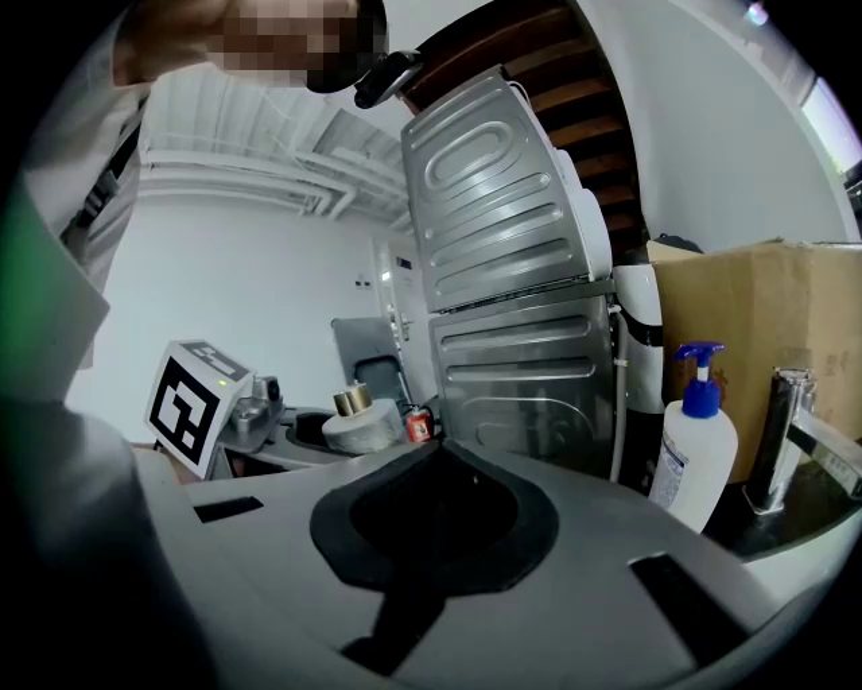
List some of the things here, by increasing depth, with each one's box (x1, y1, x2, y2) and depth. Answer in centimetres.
1. gold metal cylinder: [333, 391, 353, 416], 15.0 cm
2. gold metal cylinder: [346, 384, 372, 414], 15.3 cm
3. silver metal appliance: [403, 69, 616, 477], 45.6 cm
4. gray metal panel: [430, 282, 614, 477], 47.2 cm
5. gray metal panel: [403, 70, 589, 311], 47.2 cm
6. red soda can: [405, 407, 434, 442], 95.6 cm
7. gray metal panel: [331, 317, 409, 408], 178.0 cm

